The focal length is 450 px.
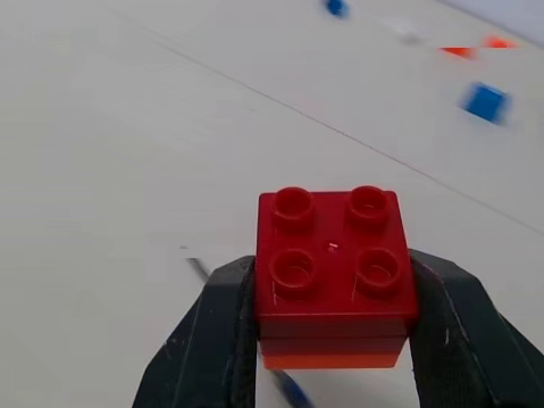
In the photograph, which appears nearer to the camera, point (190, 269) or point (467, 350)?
point (467, 350)

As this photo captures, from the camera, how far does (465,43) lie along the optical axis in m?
0.488

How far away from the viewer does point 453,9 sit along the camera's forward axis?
0.524 m

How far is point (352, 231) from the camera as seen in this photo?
0.090 metres

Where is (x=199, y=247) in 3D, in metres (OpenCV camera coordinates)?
(-0.035, 0.021, 0.219)

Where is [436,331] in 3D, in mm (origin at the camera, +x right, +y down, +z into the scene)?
(28, 21, 73)

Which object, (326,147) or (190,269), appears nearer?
(190,269)

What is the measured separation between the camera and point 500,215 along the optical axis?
291mm

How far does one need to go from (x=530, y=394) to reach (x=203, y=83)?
314 millimetres

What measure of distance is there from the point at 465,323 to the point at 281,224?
3.9 cm

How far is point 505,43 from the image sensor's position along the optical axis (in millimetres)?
486

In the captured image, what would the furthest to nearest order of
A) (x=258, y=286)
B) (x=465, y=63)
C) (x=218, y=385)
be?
(x=465, y=63) → (x=258, y=286) → (x=218, y=385)

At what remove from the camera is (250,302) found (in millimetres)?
79

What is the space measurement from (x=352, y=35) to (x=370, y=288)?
41.3 cm

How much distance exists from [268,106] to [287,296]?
0.268m

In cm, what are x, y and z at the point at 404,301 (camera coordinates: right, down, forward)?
(2.4, 1.8, 8.0)

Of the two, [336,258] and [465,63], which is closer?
[336,258]

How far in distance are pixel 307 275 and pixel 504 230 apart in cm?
24.4

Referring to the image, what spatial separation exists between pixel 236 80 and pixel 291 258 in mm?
290

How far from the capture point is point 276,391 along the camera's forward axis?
0.556 ft

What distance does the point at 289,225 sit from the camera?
0.294 ft

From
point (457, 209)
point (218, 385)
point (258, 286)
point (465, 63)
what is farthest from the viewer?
point (465, 63)

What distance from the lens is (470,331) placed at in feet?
0.212
